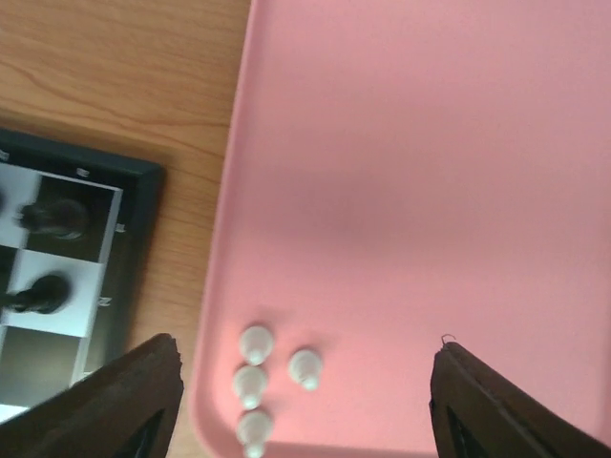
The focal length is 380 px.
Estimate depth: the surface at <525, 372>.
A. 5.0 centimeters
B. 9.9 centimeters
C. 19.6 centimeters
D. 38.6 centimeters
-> C
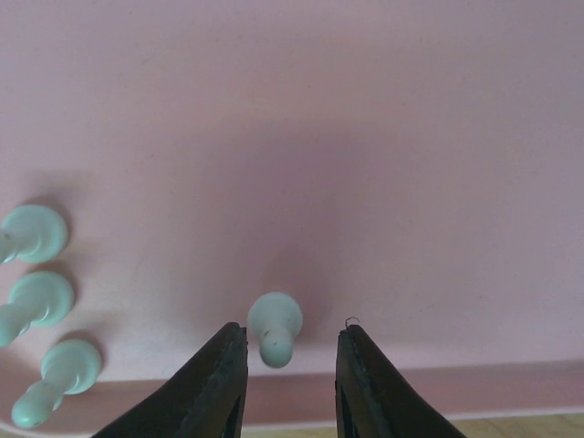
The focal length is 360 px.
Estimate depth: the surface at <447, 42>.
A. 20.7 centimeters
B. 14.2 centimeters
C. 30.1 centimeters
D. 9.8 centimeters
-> D
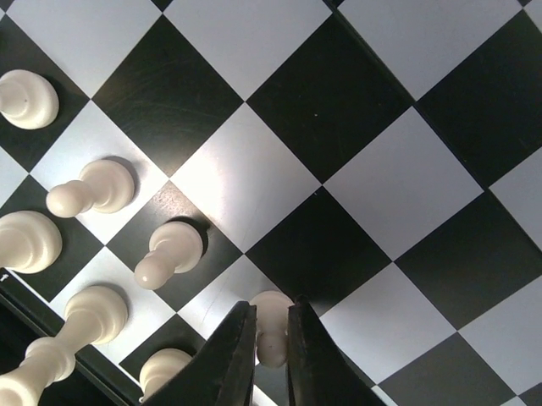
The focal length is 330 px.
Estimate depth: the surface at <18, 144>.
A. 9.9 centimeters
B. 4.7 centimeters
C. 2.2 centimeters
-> A
